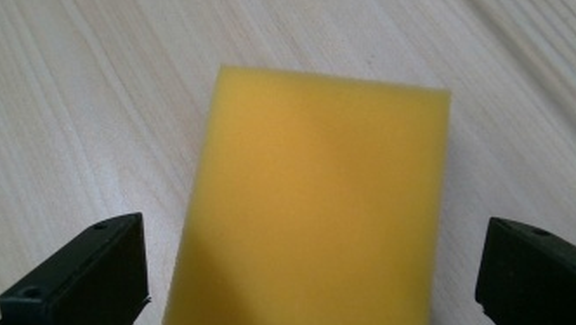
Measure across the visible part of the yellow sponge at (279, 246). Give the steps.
True span ≈ 7.0 cm
Edges: (184, 237), (432, 261)
Span in the image = sqrt((432 - 184)^2 + (261 - 237)^2) = 249 px
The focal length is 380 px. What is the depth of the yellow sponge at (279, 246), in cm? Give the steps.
Depth = focal length * true span / span in the image = 380 * 7.0 / 249 = 10.7 cm
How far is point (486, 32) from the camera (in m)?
0.141
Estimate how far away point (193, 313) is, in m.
0.105
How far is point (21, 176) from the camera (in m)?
0.152
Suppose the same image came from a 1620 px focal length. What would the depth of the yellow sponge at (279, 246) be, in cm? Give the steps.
Depth = focal length * true span / span in the image = 1620 * 7.0 / 249 = 45.5 cm
